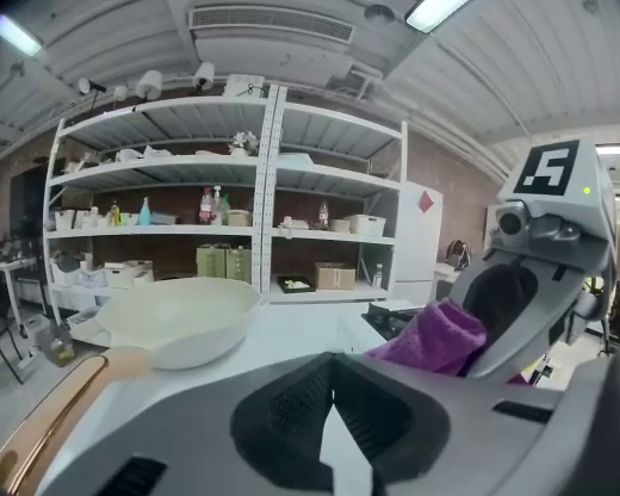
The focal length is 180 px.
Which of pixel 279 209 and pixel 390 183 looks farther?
pixel 279 209

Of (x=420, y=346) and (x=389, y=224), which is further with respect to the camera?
(x=389, y=224)

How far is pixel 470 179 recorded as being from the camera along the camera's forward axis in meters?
2.286

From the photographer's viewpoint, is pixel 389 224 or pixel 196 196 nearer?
pixel 389 224

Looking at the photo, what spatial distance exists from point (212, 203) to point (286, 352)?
1099 millimetres

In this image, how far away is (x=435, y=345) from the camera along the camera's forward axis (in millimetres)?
70

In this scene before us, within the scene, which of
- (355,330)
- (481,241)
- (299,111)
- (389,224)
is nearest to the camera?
(355,330)

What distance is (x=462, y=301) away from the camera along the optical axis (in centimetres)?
10.8

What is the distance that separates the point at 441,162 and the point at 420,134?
0.528 meters

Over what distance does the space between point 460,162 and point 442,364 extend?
349.2cm

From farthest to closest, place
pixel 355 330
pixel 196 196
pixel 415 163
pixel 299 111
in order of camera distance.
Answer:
pixel 415 163, pixel 196 196, pixel 299 111, pixel 355 330

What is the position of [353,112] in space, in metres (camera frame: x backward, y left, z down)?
(-1.817, -0.465, -1.582)

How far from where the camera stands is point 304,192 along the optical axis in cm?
176.1

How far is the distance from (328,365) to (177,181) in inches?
76.41

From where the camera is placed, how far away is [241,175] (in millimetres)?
1319

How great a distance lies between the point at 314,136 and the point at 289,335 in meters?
1.619

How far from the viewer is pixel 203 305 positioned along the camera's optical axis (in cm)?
40.9

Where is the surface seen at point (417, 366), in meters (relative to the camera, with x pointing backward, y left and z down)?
(-0.070, -0.054, 0.060)

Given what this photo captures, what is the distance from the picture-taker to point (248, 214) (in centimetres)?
110.5

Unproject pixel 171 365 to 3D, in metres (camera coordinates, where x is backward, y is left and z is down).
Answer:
(-0.187, 0.197, 0.155)

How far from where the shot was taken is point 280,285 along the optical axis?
128.0cm

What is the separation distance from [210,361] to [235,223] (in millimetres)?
939

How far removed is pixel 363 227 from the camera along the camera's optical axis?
4.227 feet
